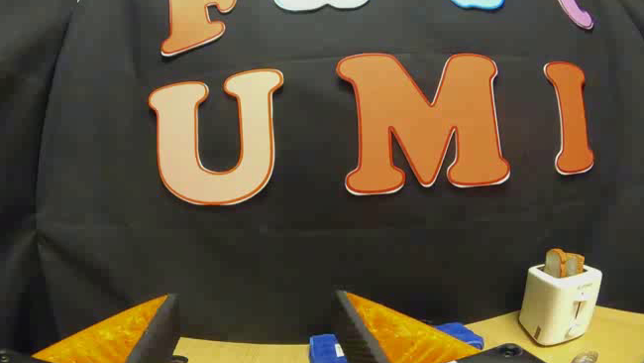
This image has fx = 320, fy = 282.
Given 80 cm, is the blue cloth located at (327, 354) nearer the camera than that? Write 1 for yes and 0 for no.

1

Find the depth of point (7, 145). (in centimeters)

44.6 cm

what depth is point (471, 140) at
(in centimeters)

62.6 cm

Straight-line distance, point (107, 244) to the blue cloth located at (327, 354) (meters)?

0.576 m

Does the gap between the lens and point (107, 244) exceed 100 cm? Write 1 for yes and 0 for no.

0

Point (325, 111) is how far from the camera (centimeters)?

65.1 cm

